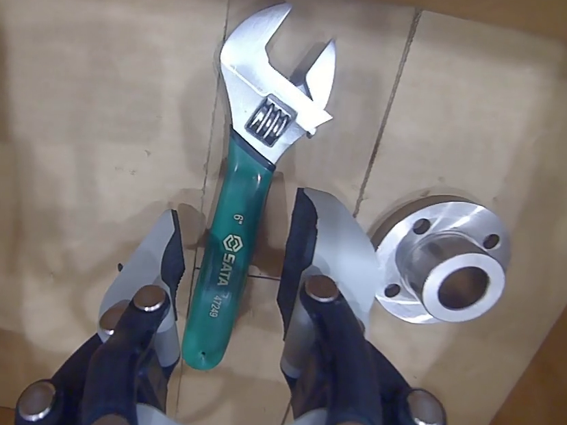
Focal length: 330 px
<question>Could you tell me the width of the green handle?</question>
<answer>1.9 centimeters</answer>
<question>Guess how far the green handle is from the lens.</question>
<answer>12.6 centimeters</answer>
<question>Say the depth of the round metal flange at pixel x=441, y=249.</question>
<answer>12.2 centimeters</answer>
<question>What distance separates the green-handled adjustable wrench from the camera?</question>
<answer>11.4 centimeters</answer>
